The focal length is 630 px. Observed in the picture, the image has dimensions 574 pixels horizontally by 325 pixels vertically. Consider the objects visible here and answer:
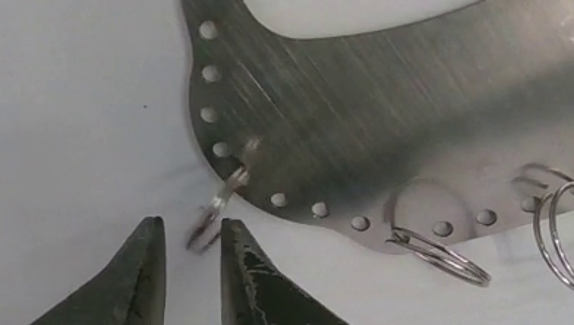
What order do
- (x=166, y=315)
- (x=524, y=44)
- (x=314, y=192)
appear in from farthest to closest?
(x=166, y=315) → (x=314, y=192) → (x=524, y=44)

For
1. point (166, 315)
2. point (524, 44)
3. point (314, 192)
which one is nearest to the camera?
point (524, 44)

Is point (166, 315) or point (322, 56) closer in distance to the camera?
point (322, 56)

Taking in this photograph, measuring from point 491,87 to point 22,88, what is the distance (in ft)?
0.346

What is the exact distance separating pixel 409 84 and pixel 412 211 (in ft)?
0.103

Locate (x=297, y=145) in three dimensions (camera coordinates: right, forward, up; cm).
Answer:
(0.2, 14.5, 0.4)

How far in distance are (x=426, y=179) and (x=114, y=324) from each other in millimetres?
85

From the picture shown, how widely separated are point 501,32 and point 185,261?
3.64 inches

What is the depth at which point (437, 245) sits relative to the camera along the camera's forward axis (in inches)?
6.06

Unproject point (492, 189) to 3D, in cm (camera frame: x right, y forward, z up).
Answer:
(4.4, 14.6, -0.6)

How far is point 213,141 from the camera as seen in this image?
0.146m

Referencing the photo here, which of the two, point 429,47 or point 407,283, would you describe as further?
point 407,283

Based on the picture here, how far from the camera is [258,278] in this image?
10.5cm

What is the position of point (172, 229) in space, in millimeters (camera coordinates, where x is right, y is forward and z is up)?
(-30, 160, -17)

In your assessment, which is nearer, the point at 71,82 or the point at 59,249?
the point at 71,82

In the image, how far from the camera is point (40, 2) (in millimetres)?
134

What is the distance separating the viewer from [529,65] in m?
0.132

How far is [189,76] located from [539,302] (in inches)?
3.87

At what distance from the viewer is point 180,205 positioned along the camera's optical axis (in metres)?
0.156

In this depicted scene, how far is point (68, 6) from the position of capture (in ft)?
0.440

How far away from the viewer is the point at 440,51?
0.434 ft

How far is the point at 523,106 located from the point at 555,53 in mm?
12

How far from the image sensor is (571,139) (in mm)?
139
